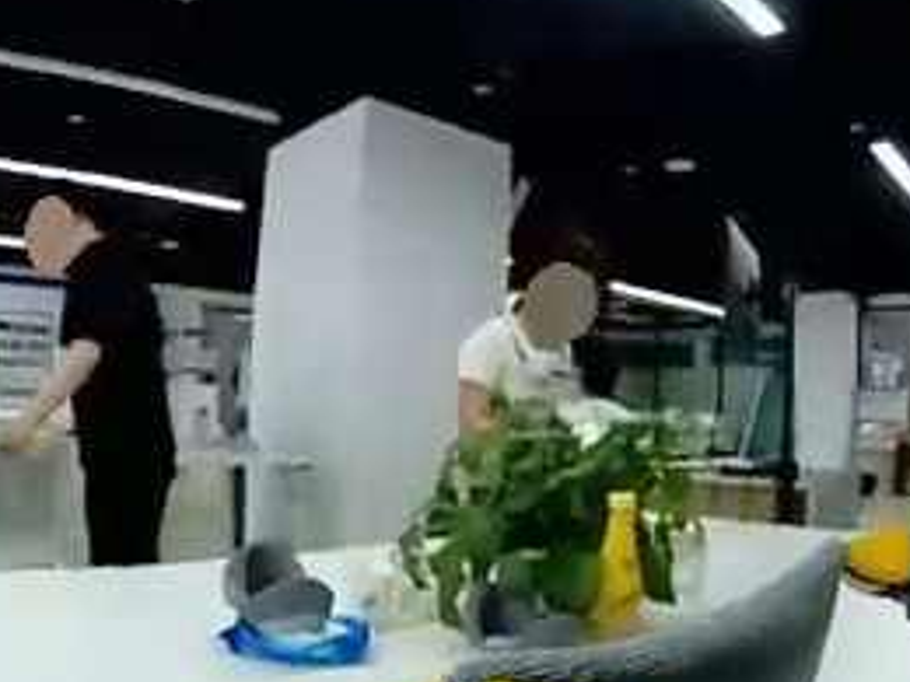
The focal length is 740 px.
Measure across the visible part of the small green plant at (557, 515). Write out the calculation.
Physical size: about 35.9 cm
Edge pixels: (418, 515), (691, 515)
Size in pixels = 691 - 418 = 273 px
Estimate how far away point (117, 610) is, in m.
0.877
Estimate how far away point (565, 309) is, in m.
1.878
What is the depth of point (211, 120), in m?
4.307
